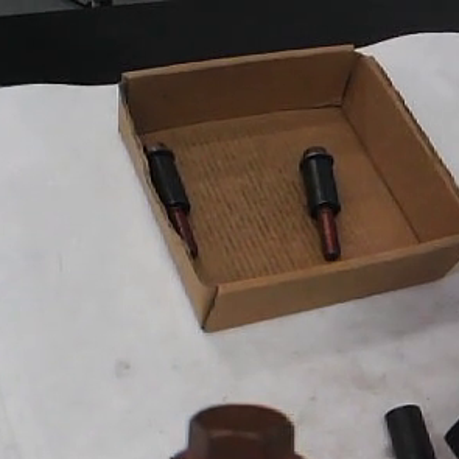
Prompt: I need the width of the cardboard box.
Response: About 16.6 cm.

Prompt: Estimate depth: the cardboard box.
Response: About 45.4 cm.

Prompt: So how far away from us is the bolt in this picture?
Response: About 10.5 cm.

